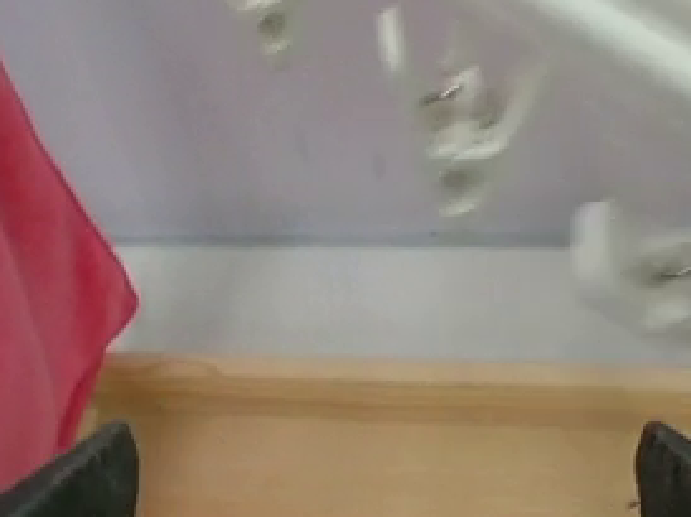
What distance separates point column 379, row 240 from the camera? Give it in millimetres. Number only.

728

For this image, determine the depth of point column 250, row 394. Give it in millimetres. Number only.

621

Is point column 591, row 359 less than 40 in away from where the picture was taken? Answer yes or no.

yes

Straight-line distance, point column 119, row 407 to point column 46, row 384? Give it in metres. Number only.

0.125

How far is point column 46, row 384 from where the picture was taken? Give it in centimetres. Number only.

53.0

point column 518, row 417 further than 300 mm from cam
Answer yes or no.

yes

